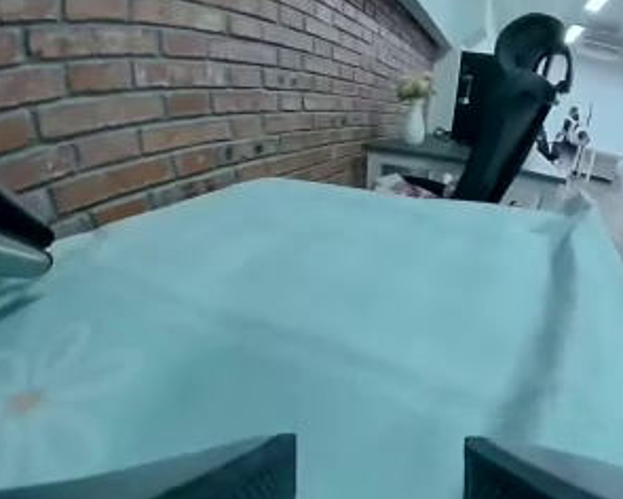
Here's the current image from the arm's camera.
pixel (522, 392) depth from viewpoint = 15 centimeters.
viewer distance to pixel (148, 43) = 52 centimeters.
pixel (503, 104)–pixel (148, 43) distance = 65 centimeters.
